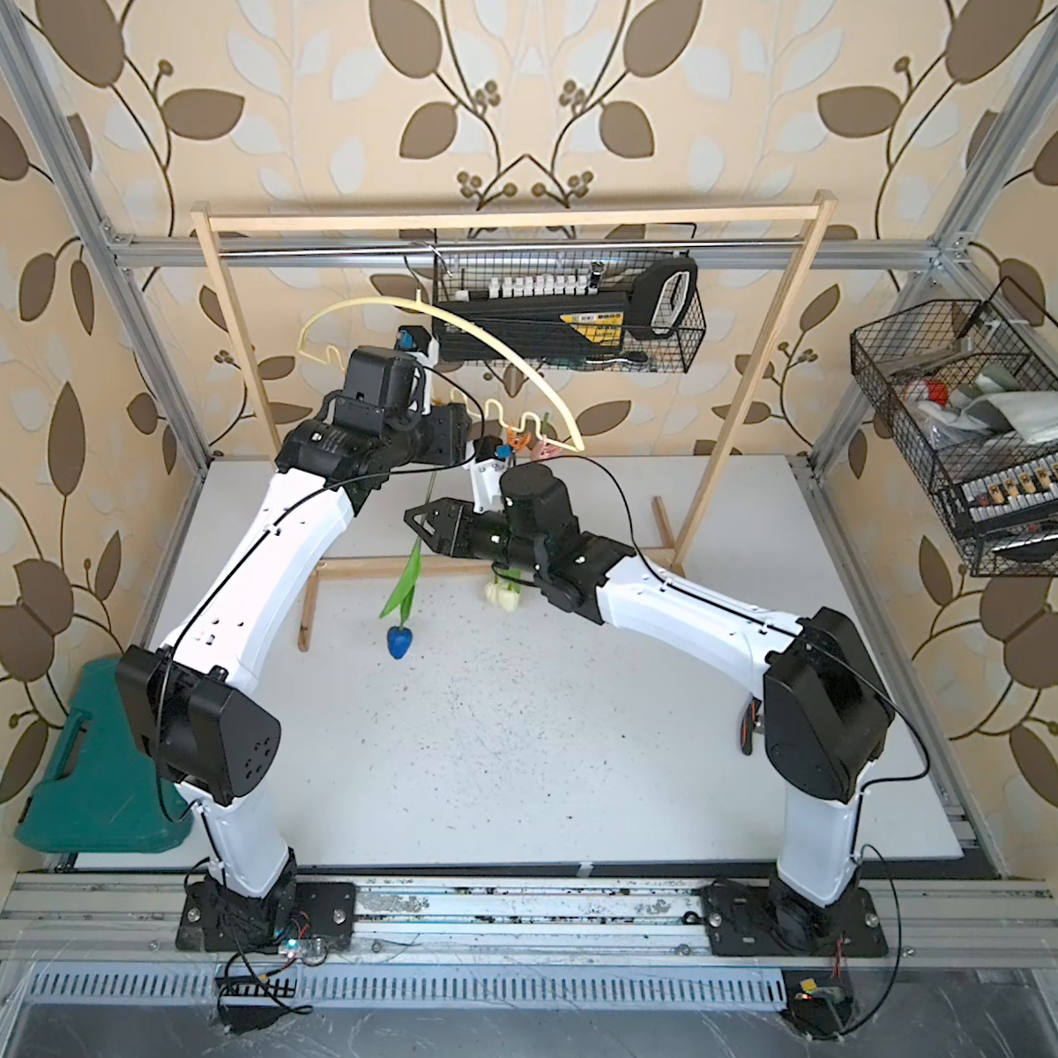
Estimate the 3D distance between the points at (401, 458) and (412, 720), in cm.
43.8
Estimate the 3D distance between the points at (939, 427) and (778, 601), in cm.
36.6
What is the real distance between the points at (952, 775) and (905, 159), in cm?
83.9
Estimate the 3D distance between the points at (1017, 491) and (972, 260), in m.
0.40
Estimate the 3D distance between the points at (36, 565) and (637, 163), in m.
0.93
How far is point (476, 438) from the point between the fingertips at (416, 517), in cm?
12.9
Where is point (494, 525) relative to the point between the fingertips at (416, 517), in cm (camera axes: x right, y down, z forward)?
9.6, 1.1, -9.2
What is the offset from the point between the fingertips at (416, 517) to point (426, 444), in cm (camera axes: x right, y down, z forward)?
2.2, -7.6, -13.3
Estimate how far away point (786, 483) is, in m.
1.21
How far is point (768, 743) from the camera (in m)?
0.53
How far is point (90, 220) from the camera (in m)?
0.89
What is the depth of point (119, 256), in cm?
93.4
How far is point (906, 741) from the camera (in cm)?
89.6
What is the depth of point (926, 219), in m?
0.91
